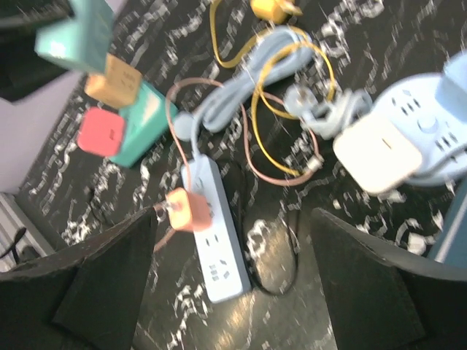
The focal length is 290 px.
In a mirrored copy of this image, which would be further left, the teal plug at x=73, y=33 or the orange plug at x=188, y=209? The orange plug.
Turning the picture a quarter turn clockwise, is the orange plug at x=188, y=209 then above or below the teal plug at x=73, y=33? Below.
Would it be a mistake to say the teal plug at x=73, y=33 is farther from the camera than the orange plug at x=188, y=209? Yes.
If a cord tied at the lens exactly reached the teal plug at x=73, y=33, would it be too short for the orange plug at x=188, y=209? Yes.
